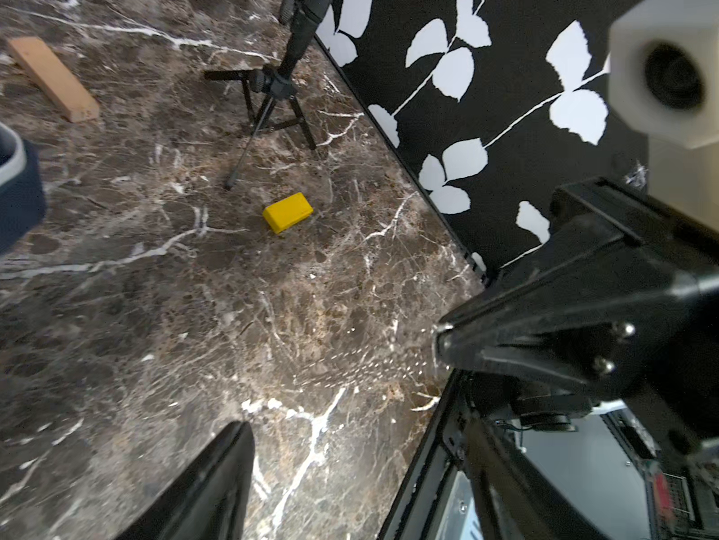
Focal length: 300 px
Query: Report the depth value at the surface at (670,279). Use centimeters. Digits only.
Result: 8.8
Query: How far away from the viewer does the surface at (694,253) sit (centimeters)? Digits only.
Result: 9.3
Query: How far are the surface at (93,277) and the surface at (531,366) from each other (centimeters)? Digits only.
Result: 30.8
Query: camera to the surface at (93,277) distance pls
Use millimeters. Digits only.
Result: 243
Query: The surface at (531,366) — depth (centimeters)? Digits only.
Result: 11.9
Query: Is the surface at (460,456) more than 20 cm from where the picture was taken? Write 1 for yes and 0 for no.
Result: 1
